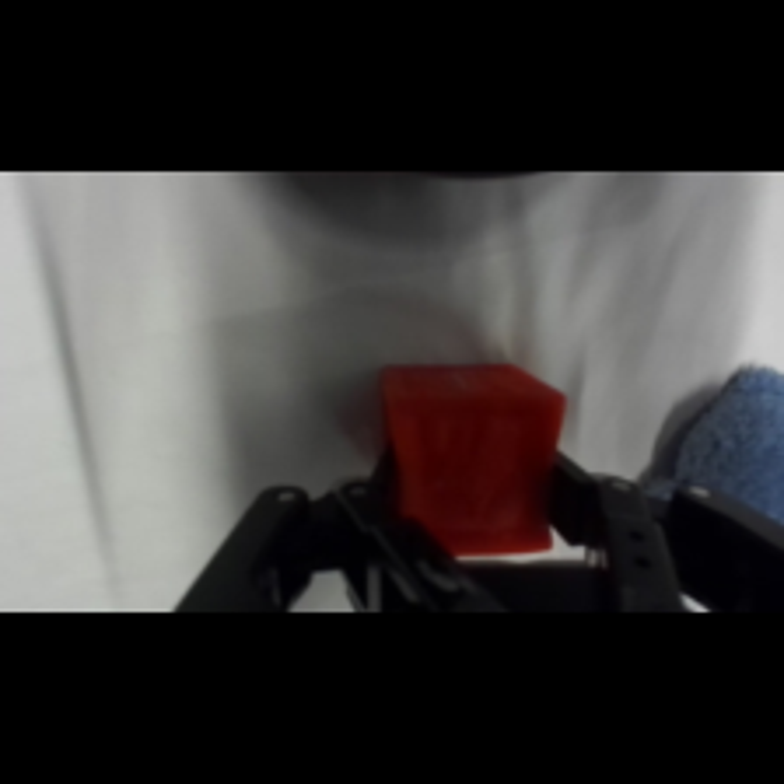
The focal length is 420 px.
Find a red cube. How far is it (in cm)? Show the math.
Pixel: (474, 446)
Edges: (397, 462), (551, 462)
Apparent size = 551 − 397 = 154 px
Actual size ≈ 4.8 cm
Distance = focal length × actual size / apparent size = 420 × 4.8 / 154 = 13.1 cm
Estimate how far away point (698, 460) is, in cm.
17.3
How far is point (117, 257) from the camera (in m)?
0.157
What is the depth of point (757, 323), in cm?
18.3
